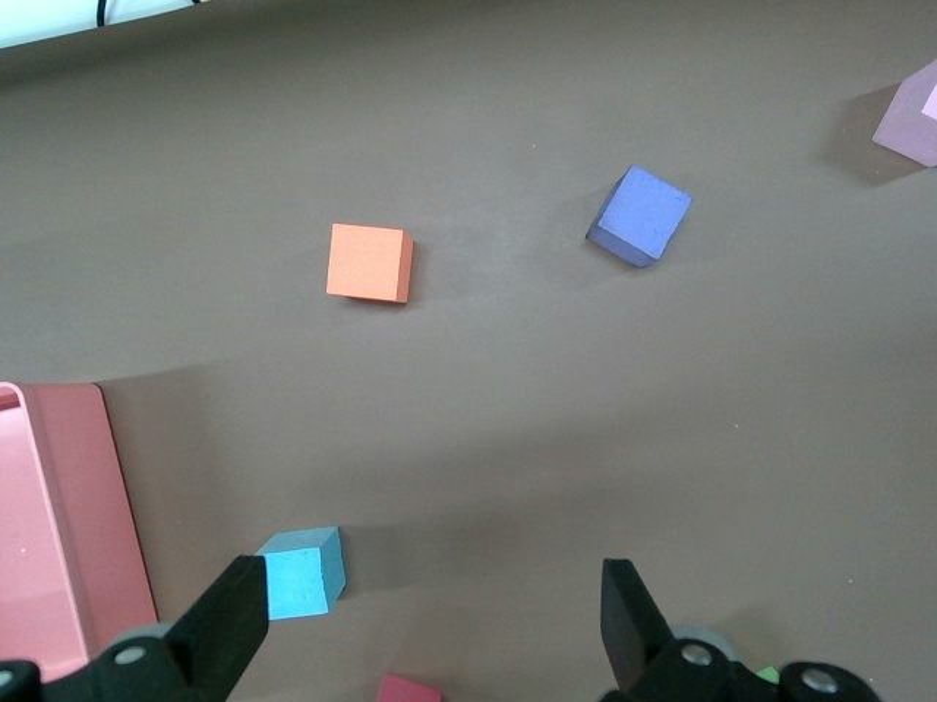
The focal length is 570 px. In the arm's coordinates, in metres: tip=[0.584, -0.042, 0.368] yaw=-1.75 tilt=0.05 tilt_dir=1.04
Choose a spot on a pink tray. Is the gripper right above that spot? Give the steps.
Pink tray: pixel (73, 581)
Going straight down, the gripper lands at: (482, 394)
Gap right in the picture ≈ -0.332 m
Gap up in the picture ≈ -0.134 m
Picture right, in the arm's axes = (cos(yaw), sin(yaw)) = (cos(-1.75), sin(-1.75)) = (-0.178, -0.984)
Picture up, in the arm's axes = (-sin(yaw), cos(yaw)) = (0.984, -0.178)
Move = gap right × picture right + gap up × picture up = -0.332 × (-0.178, -0.984) + (-0.134) × (0.984, -0.178) = (-0.073, 0.351) m
Goal = tip + move = (0.584, -0.042) + (-0.073, 0.351) = (0.511, 0.309) m
Length of the move = √((-0.073)² + 0.351²) = 0.359 m
Lined up (within 0.02 m)? 0.359 ≥ 0.02, so no
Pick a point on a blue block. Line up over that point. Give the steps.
Blue block: pixel (641, 212)
Going straight down, the gripper lands at: (482, 394)
Gap right in the picture ≈ 0.138 m
Gap up in the picture ≈ 0.156 m
Picture right, in the arm's axes = (cos(yaw), sin(yaw)) = (cos(-1.75), sin(-1.75)) = (-0.178, -0.984)
Picture up, in the arm's axes = (-sin(yaw), cos(yaw)) = (0.984, -0.178)
Move = gap right × picture right + gap up × picture up = 0.138 × (-0.178, -0.984) + 0.156 × (0.984, -0.178) = (0.129, -0.164) m
Goal = tip + move = (0.584, -0.042) + (0.129, -0.164) = (0.713, -0.206) m
Length of the move = √(0.129² + (-0.164)²) = 0.209 m
Already lined up (within 0.02 m)? 0.209 ≥ 0.02, so no
